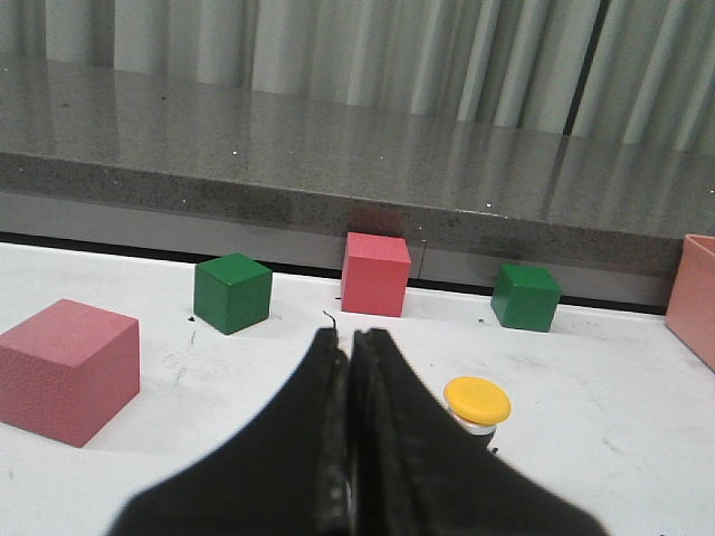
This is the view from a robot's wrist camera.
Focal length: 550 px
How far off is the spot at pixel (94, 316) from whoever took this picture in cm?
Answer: approx. 36.1 centimeters
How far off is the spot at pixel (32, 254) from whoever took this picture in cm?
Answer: approx. 55.1 centimeters
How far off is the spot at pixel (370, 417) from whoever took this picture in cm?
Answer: approx. 9.1 centimeters
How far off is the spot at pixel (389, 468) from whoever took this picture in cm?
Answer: approx. 7.3 centimeters
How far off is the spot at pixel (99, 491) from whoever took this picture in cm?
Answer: approx. 30.7 centimeters
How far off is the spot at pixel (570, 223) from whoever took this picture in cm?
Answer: approx. 58.0 centimeters
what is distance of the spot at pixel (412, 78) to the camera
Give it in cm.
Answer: approx. 113.3 centimeters
